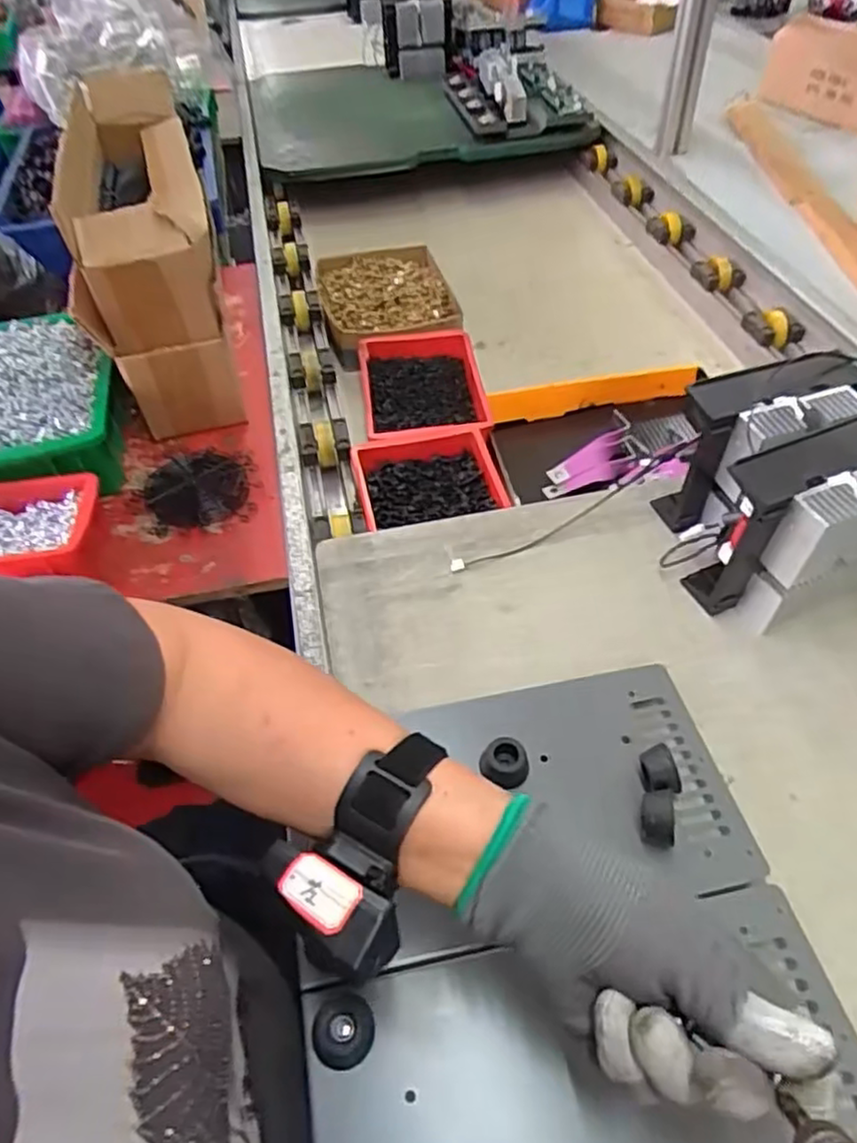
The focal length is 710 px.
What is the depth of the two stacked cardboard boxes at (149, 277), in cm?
75.0
